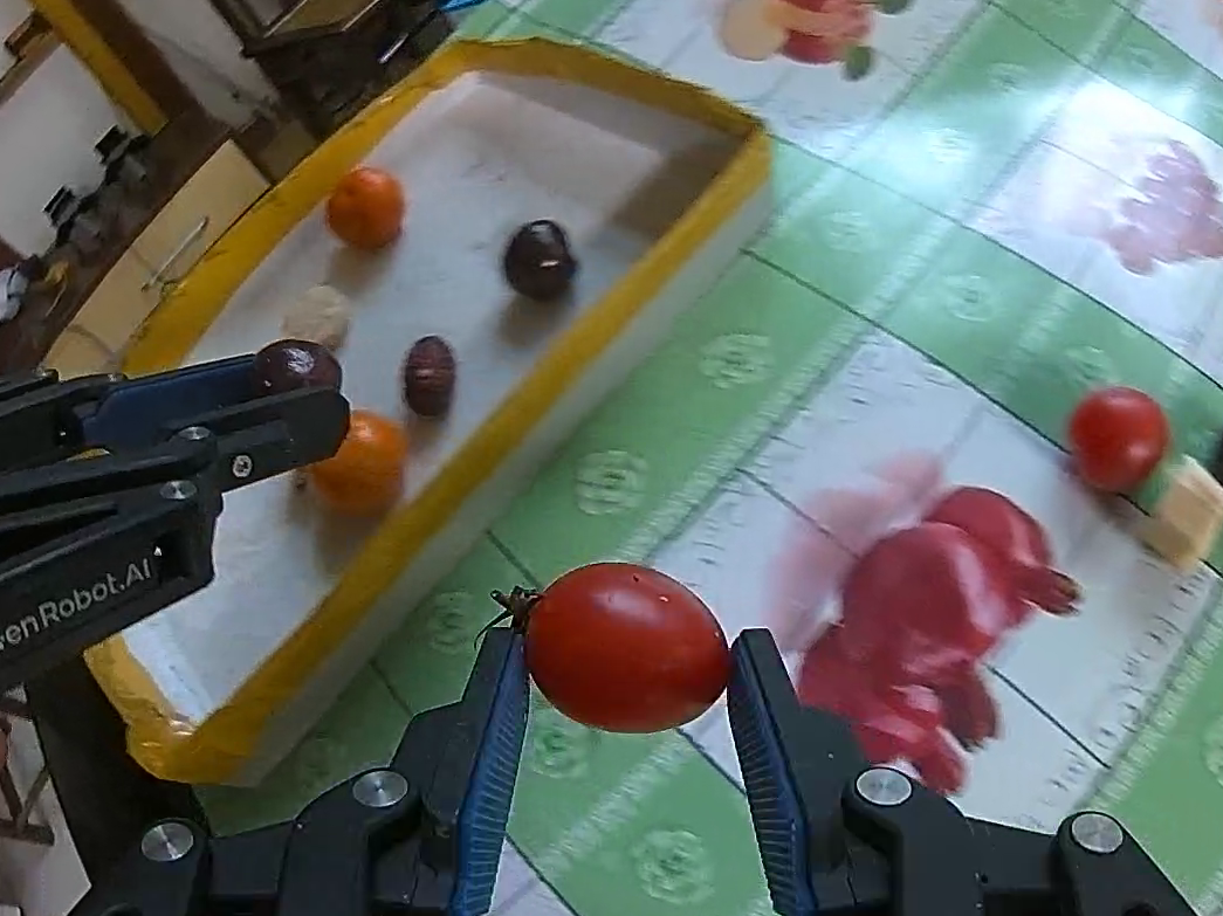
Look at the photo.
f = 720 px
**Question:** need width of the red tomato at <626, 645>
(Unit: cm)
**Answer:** 3.1

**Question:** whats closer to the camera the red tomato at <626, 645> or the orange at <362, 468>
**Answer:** red tomato

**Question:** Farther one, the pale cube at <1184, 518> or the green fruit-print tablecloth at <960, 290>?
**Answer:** green fruit-print tablecloth

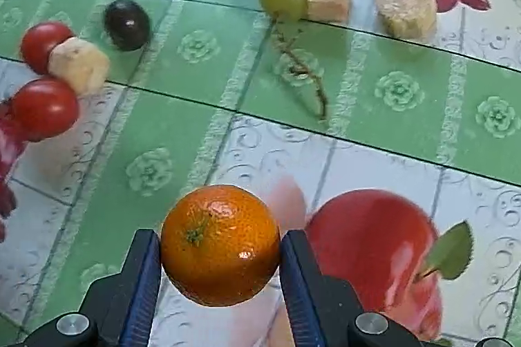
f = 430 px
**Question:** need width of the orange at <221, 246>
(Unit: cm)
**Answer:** 3.3

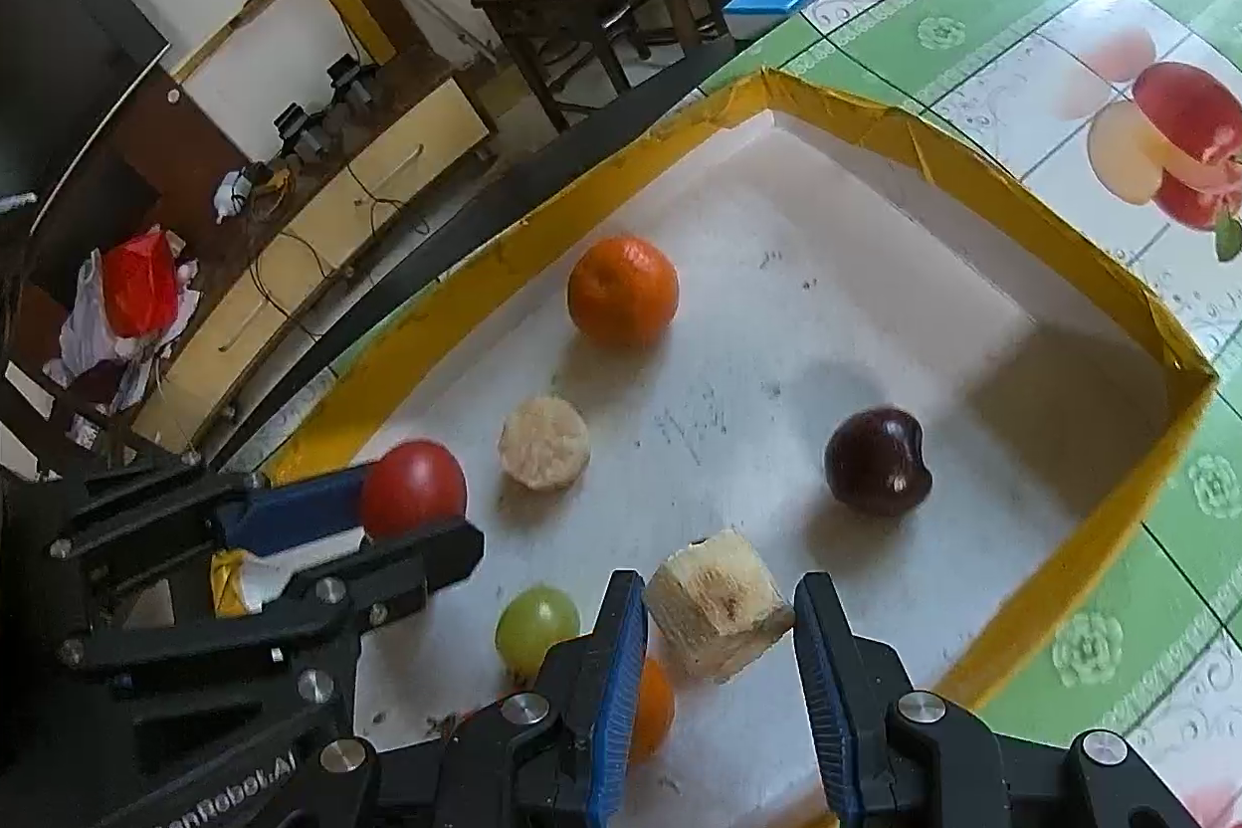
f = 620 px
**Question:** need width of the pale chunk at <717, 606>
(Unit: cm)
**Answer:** 2.3

